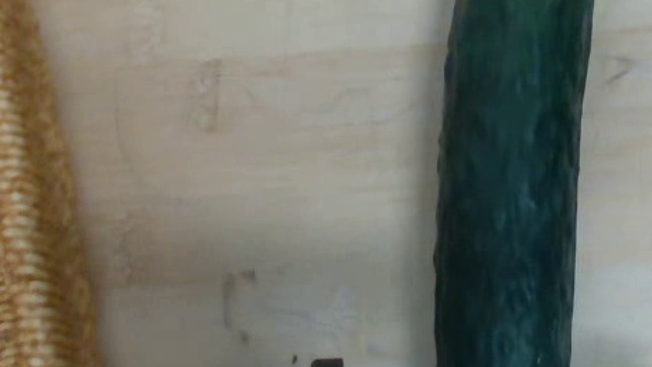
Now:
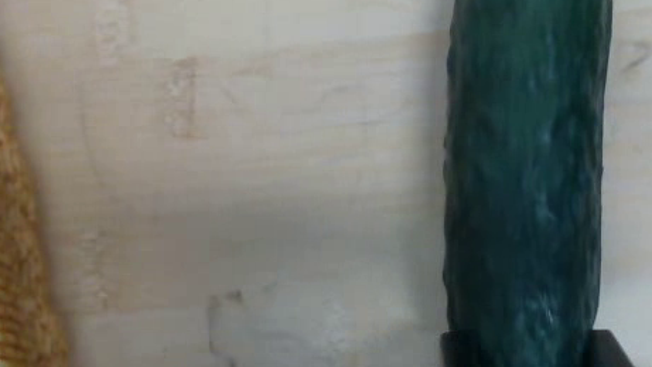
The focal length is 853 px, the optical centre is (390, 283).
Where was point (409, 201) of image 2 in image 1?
[411, 194]
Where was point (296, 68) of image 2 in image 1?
[312, 71]
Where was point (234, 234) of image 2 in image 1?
[250, 219]
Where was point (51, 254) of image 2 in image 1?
[83, 232]
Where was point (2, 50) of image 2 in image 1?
[45, 47]
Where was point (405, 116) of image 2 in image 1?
[409, 117]
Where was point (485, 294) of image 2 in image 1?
[476, 269]
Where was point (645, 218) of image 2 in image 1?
[623, 214]
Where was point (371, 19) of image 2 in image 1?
[382, 29]
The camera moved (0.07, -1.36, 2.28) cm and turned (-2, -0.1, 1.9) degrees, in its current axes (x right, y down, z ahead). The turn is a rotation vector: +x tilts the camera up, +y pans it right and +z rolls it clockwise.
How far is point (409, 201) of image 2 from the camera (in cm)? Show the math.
In image 1: (411, 194)
Lens distortion: small
Corrected for the turn = (411, 194) rotated by (2, 0.1, -1.9) degrees = (409, 163)
Shift in y = 163 - 201 = -38 px
Pixels from centre = 163 - 283 = -120 px
Depth = (focal length * move down - pixels from centre * move ahead) / shift = (853 * (-1.36) - (-120) * 2.28) / (-38) = (-1160.08 - (-273.6)) / (-38) = -886.48 / (-38) = 23.3 cm
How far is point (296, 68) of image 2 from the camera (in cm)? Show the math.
In image 1: (312, 71)
Lens distortion: small
Corrected for the turn = (312, 71) rotated by (2, 0.1, -1.9) degrees = (305, 42)
Shift in y = 42 - 68 = -26 px
Pixels from centre = 42 - 283 = -241 px
Depth = (focal length * move down - pixels from centre * move ahead) / shift = (853 * (-1.36) - (-241) * 2.28) / (-26) = (-1160.08 - (-549.48)) / (-26) = -610.6 / (-26) = 23.5 cm
